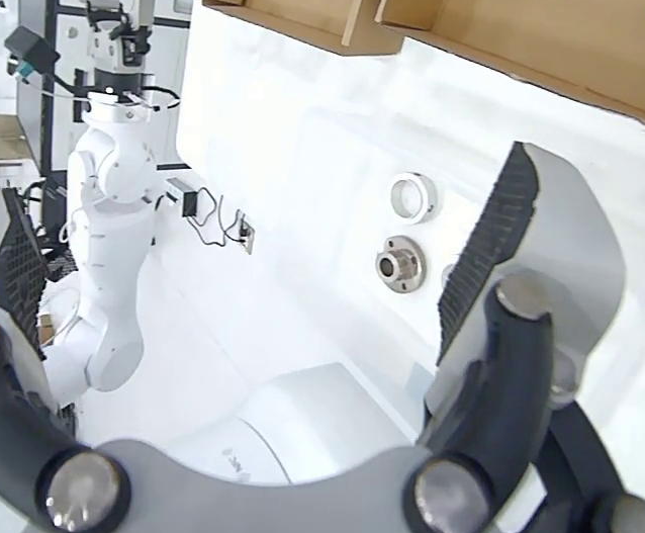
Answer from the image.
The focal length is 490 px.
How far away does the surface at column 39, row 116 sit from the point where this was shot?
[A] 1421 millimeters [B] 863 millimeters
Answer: [B]
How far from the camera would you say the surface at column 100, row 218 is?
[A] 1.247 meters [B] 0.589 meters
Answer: [B]
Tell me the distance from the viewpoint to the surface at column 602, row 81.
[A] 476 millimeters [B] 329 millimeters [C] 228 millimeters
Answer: [B]
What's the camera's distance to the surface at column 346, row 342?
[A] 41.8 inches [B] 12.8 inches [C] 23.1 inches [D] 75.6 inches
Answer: [C]
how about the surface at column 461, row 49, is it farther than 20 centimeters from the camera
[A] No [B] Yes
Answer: [B]
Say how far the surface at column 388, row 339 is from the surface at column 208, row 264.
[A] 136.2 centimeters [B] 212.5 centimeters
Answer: [B]
